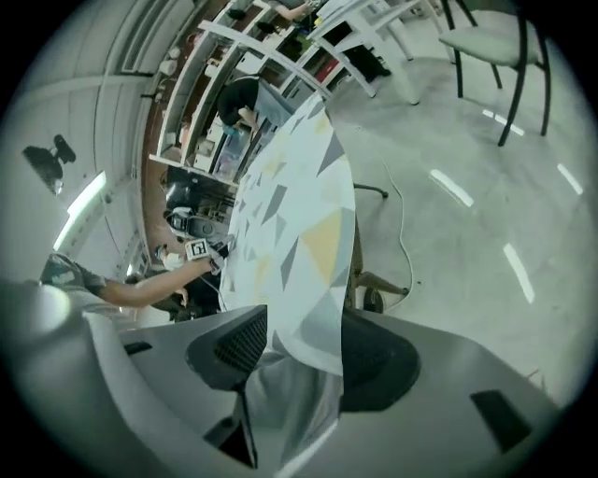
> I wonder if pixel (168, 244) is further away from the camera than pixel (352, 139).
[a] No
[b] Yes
[b]
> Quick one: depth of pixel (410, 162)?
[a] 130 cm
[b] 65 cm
[b]
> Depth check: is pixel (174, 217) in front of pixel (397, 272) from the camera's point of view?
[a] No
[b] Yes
[a]
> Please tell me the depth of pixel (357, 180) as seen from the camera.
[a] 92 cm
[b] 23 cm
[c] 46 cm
[a]
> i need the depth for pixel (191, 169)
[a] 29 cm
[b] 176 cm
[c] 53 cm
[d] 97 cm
[b]
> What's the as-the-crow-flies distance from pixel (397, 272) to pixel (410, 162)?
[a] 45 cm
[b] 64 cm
[b]
